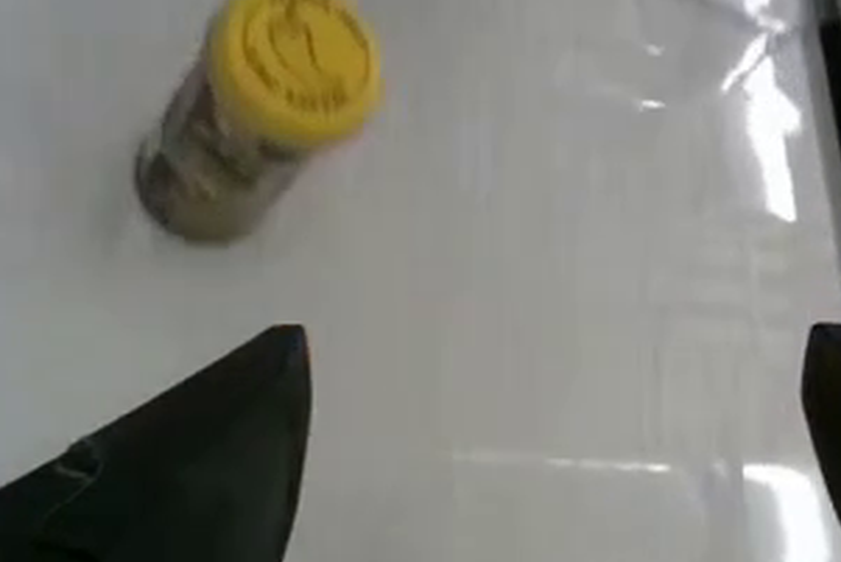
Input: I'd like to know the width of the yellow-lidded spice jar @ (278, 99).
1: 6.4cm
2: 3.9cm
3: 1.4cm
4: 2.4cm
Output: 2: 3.9cm
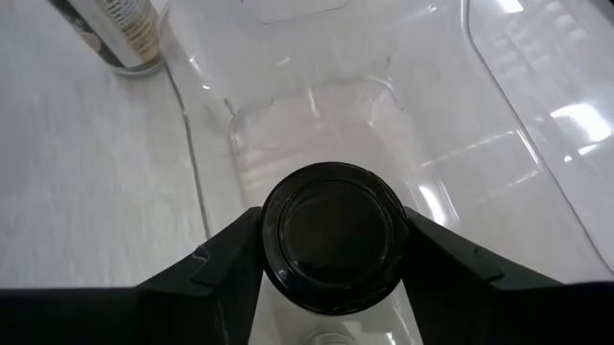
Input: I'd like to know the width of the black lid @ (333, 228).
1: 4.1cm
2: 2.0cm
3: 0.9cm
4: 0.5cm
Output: 1: 4.1cm
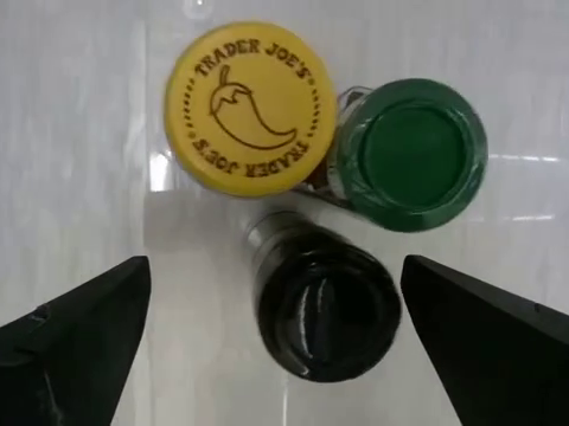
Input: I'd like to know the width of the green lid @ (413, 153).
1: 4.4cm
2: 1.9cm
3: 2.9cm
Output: 1: 4.4cm
